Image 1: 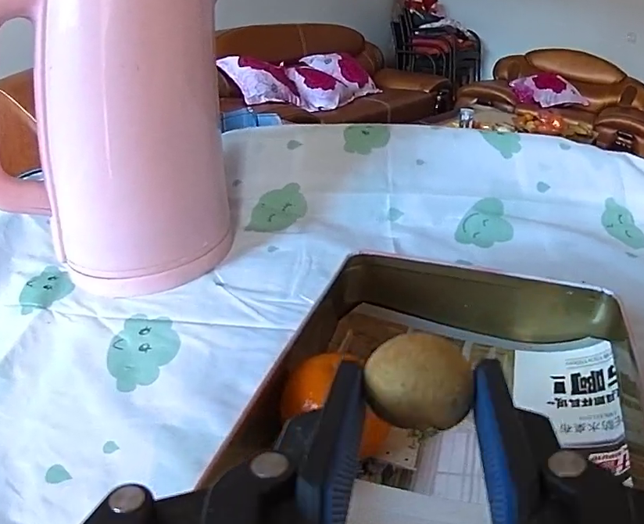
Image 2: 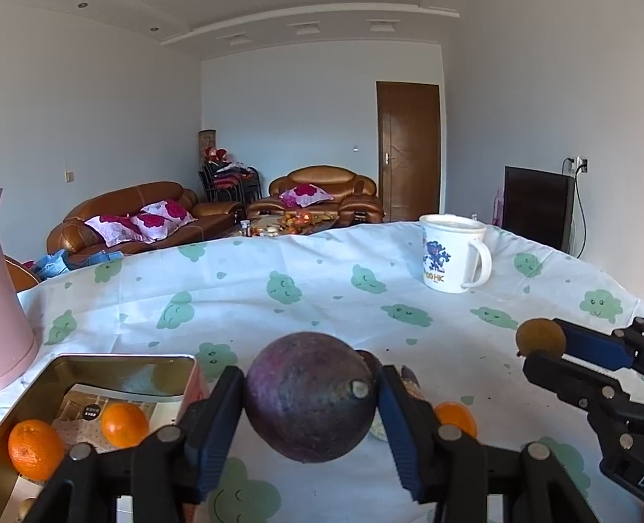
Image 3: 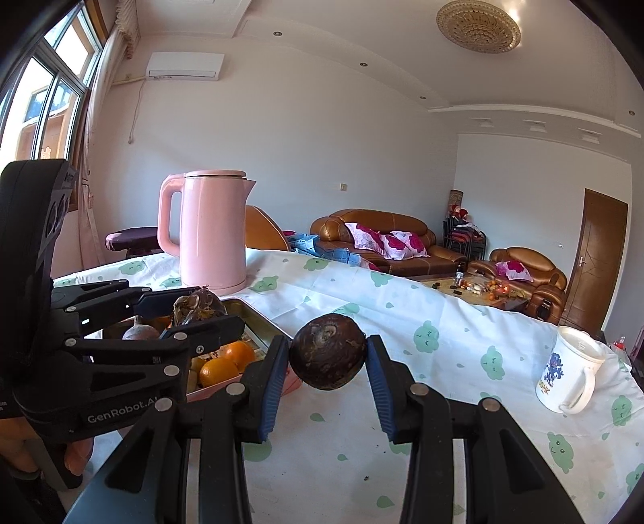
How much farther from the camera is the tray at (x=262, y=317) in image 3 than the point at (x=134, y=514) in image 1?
22 cm
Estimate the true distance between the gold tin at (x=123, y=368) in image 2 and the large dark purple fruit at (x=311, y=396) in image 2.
20 cm
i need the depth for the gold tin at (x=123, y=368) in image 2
21 cm
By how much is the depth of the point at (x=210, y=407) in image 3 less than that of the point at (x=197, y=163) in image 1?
25 cm
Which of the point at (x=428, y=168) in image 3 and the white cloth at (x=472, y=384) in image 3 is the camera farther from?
The point at (x=428, y=168) in image 3
